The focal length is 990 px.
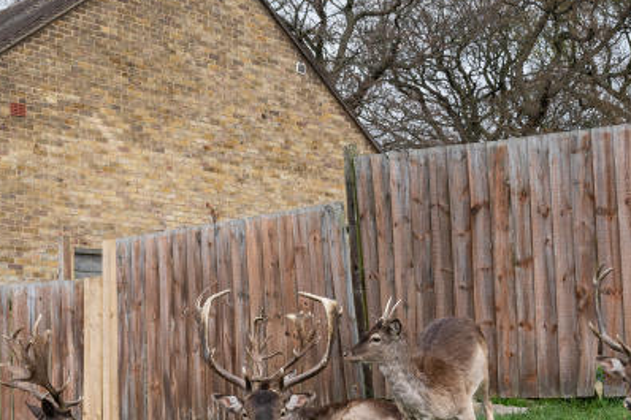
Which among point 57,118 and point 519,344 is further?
point 57,118

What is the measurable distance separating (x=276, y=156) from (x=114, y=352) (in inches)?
373

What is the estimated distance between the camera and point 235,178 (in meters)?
19.8

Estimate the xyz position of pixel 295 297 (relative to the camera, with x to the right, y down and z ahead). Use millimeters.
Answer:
(-216, 922, 10391)

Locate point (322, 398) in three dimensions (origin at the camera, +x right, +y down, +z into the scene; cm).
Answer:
(7, 200, 1042)

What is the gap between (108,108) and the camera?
18.0m

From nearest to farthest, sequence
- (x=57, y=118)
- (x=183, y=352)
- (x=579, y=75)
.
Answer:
(x=183, y=352)
(x=57, y=118)
(x=579, y=75)

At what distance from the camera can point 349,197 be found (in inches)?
408

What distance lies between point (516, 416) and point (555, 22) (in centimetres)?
1955

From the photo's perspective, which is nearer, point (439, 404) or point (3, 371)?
point (439, 404)

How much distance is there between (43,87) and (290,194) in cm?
575

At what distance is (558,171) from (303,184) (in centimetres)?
1180

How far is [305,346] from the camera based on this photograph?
7.19 metres

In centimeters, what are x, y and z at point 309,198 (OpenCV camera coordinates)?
(-14, -22, 2102)

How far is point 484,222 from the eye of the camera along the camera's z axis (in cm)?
965

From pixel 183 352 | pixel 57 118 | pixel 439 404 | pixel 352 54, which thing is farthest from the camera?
pixel 352 54

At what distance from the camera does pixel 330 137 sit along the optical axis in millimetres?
21871

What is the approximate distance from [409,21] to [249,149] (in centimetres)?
1099

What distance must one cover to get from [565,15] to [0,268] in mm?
16930

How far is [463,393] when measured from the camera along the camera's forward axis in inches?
310

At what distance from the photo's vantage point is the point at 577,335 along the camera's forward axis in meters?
9.18

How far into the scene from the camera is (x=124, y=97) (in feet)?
60.0

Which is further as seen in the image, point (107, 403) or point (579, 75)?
point (579, 75)
